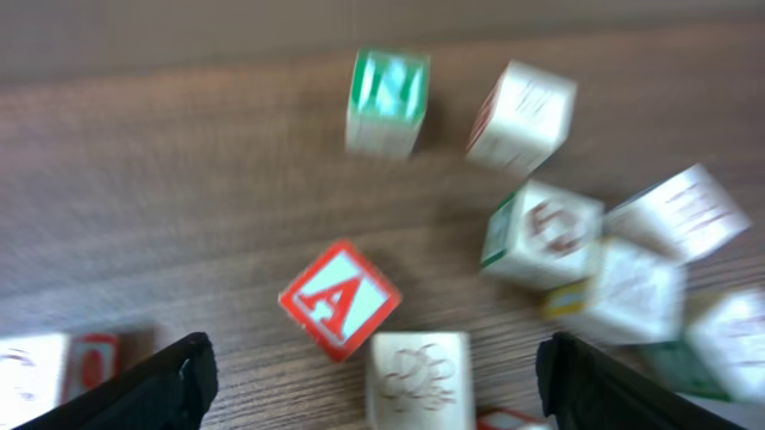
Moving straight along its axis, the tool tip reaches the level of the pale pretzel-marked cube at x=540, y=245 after 0.054m.
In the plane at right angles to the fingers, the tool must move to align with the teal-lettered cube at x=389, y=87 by 0.003m to the right and 0.049m up.
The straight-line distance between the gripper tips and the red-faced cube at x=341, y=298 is 0.038m.
